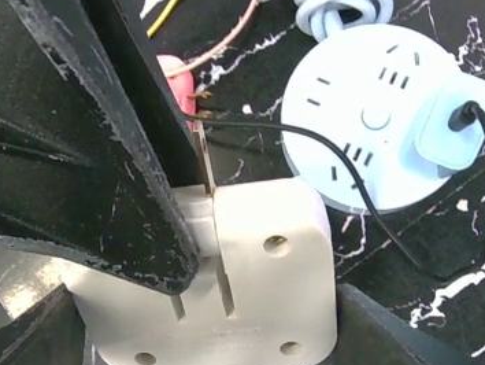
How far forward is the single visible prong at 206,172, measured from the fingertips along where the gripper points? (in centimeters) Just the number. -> 0.8
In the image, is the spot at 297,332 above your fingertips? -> no
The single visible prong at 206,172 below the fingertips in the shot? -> no
